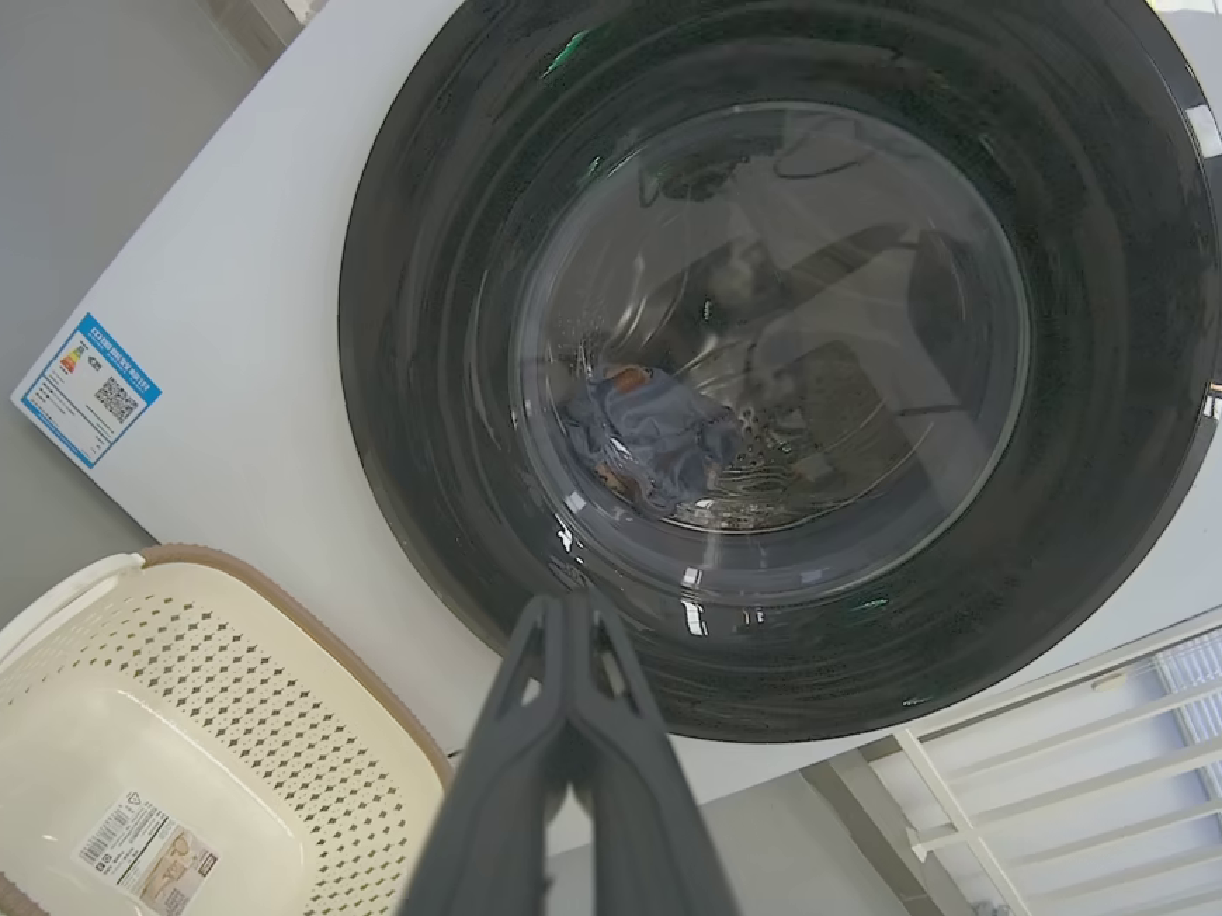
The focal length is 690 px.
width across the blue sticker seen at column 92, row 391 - 6.6 centimetres
